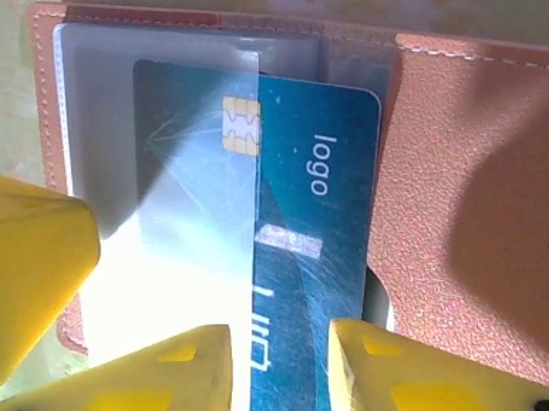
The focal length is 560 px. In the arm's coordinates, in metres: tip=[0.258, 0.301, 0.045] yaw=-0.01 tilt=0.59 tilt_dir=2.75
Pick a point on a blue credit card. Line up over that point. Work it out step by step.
Blue credit card: pixel (316, 201)
Where the gripper would land: (325, 303)
Offset right in the picture ≈ -0.002 m
Offset up in the picture ≈ 0.020 m
Picture right, in the arm's axes = (cos(yaw), sin(yaw)) = (cos(-0.01), sin(-0.01)) = (1.000, -0.010)
Picture up, in the arm's axes = (-sin(yaw), cos(yaw)) = (0.010, 1.000)
Move = offset right × picture right + offset up × picture up = -0.002 × (1.000, -0.010) + 0.020 × (0.010, 1.000) = (-0.002, 0.020) m
New position = tip + move = (0.258, 0.301) + (-0.002, 0.020) = (0.256, 0.321) m
Length of the move = √((-0.002)² + 0.020²) = 0.02010 m
Lined up before the move (within 0.02 m)? 0.02010 ≥ 0.02, so no
